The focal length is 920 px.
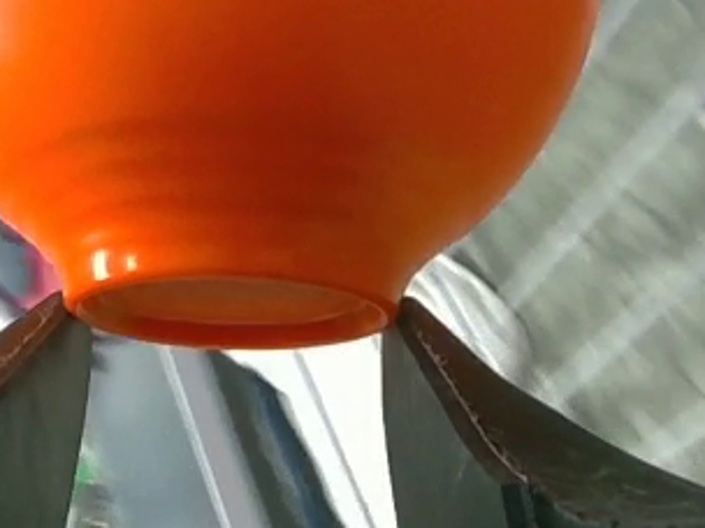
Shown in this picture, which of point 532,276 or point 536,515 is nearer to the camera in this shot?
point 536,515

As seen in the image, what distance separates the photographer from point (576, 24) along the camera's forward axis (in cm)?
12.6

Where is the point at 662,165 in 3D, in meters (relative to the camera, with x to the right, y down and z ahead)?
(0.086, -0.028, 0.261)

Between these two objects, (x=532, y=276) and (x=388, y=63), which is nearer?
(x=388, y=63)

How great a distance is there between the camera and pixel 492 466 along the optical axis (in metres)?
0.081

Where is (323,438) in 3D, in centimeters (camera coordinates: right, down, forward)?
(-1.5, 8.3, 44.4)

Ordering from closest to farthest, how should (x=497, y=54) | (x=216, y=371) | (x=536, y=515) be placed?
(x=536, y=515)
(x=497, y=54)
(x=216, y=371)

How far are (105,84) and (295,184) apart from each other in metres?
0.025

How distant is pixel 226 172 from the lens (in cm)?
10.6

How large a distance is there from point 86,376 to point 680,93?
0.189 m

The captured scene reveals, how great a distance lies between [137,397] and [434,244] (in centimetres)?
66.3

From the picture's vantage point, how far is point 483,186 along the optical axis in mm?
130

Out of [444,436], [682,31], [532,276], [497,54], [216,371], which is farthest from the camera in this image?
[216,371]

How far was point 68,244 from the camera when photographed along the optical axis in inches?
4.57

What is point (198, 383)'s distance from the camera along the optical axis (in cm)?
61.3

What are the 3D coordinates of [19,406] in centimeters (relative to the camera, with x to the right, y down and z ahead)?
(-3.5, 1.5, 9.4)

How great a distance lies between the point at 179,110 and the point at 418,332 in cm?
4.5

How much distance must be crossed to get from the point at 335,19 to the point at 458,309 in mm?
240

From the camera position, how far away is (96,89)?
0.331 feet

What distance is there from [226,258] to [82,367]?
2.8 centimetres

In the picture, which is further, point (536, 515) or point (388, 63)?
point (388, 63)

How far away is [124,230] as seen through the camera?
0.362 feet

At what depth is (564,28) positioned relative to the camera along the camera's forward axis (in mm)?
123
